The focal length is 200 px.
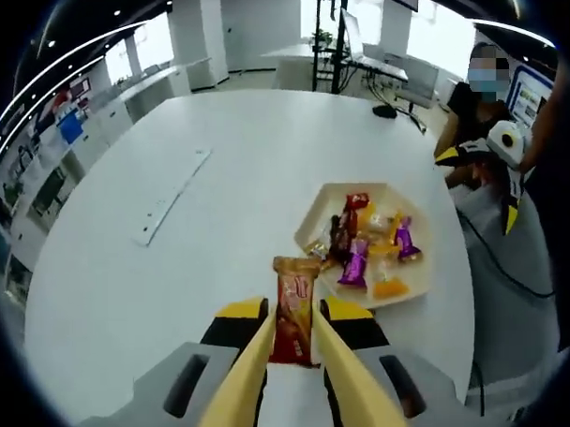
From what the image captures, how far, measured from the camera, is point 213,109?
62.0 centimetres

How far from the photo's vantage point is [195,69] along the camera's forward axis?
2851 mm

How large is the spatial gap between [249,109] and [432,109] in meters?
3.997

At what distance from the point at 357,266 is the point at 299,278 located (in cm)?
12.6

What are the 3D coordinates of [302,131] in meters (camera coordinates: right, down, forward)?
(0.043, -0.209, 0.474)

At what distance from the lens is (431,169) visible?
382 millimetres

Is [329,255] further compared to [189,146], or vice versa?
[189,146]

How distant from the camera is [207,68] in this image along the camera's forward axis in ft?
9.383

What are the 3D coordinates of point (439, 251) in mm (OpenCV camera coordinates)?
(260, 65, 256)

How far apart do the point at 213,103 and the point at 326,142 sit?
0.517 metres

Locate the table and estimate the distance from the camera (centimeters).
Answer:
[172, 269], 26.4 centimeters

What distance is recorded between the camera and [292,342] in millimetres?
98

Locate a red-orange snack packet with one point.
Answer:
(294,307)

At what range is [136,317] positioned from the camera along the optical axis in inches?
8.30

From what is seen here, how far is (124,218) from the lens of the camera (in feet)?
1.080

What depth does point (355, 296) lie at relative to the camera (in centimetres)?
21.9

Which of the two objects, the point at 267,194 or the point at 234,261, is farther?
the point at 267,194

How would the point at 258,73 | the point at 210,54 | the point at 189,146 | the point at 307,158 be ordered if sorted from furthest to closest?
the point at 258,73, the point at 210,54, the point at 189,146, the point at 307,158

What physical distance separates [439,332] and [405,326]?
6.5 centimetres
